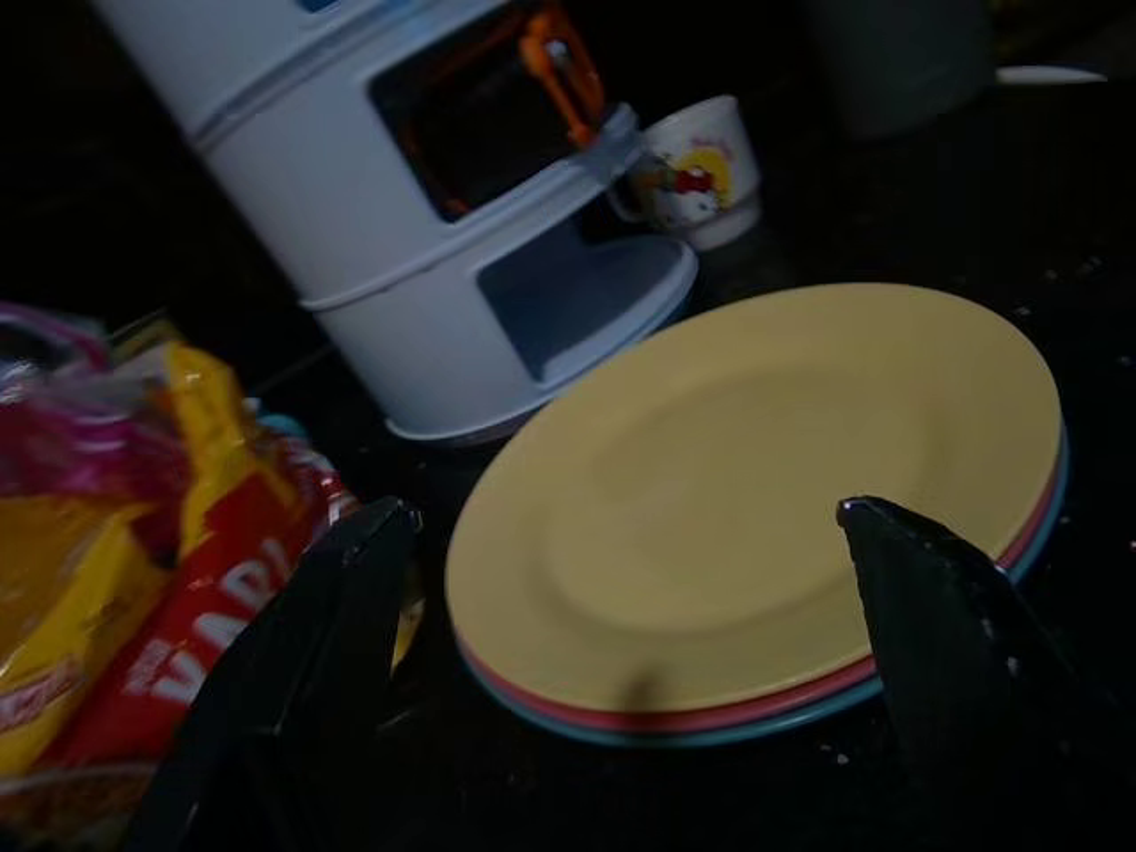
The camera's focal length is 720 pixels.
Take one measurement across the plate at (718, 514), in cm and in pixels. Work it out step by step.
True span ≈ 20.8 cm
Edges: (456, 631), (1047, 369)
Span in the image = √((1047 - 456)² + (631 - 369)²) = 646 px
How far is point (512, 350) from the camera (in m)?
0.397
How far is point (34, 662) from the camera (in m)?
0.228
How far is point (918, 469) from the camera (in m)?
0.231
